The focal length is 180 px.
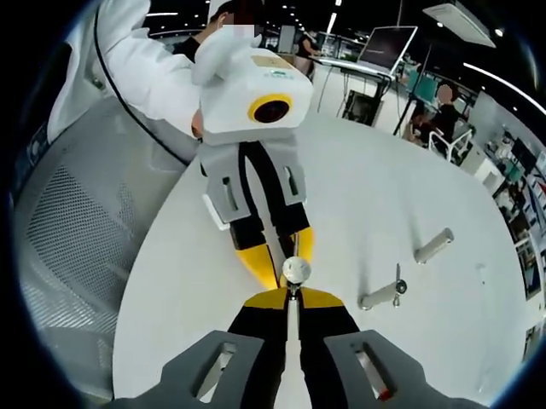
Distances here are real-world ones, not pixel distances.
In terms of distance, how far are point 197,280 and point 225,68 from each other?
181 millimetres

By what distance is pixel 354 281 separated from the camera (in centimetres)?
17.5

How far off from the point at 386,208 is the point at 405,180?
0.412ft

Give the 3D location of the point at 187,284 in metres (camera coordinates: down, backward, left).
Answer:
(0.077, -0.151, 0.098)

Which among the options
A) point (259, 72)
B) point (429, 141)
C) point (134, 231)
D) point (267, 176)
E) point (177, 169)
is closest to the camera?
point (259, 72)

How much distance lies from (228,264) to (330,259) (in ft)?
0.362

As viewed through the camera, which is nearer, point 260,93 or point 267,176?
point 260,93

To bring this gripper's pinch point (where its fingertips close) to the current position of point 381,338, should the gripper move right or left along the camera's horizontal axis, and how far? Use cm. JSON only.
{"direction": "right", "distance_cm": 3.3}

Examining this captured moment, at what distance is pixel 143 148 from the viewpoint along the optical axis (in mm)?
194

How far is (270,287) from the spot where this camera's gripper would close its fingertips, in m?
0.014

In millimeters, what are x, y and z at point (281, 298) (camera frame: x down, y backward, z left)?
(51, -93, 1)

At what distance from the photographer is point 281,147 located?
0.149 metres

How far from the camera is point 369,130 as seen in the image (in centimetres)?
44.4

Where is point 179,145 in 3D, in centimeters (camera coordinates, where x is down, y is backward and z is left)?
(-10.4, -25.0, 17.4)

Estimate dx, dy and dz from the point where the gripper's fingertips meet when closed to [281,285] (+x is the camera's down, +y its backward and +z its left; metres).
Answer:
(-0.004, -0.001, 0.006)

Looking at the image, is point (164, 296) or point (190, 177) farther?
point (190, 177)

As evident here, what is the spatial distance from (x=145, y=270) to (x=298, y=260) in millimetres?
170

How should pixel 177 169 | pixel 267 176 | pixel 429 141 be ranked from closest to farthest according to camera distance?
pixel 267 176, pixel 177 169, pixel 429 141

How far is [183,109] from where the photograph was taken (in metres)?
0.129

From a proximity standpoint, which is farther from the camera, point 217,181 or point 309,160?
point 309,160

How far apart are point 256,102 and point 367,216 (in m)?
0.212

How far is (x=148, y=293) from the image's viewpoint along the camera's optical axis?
0.134 m

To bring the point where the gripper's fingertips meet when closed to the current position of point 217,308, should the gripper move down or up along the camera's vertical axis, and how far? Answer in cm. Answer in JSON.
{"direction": "down", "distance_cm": 3.3}

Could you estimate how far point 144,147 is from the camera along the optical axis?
19.5 cm

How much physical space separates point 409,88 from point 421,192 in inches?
66.18

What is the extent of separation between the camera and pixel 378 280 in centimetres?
17.7

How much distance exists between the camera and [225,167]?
12.7 cm
